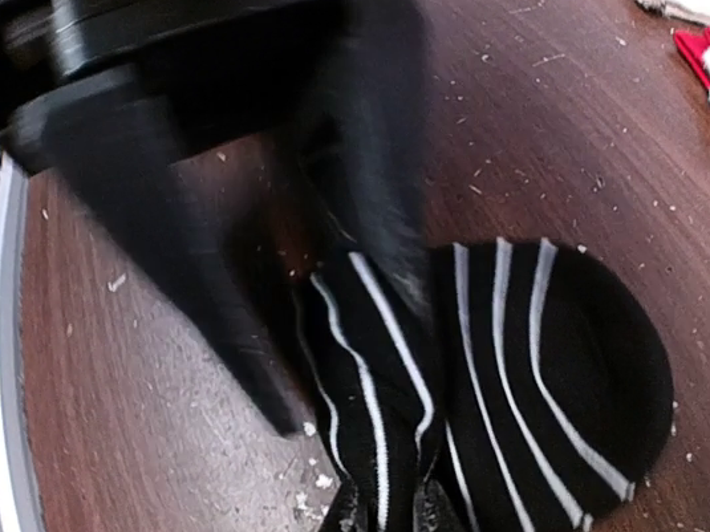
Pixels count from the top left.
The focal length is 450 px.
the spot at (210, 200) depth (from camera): 15.4cm.
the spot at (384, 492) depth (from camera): 8.6cm.
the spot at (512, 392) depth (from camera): 11.0cm.
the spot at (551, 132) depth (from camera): 14.6cm.
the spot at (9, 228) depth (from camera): 17.1cm.
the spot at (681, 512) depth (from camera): 8.7cm.
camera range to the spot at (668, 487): 9.2cm.
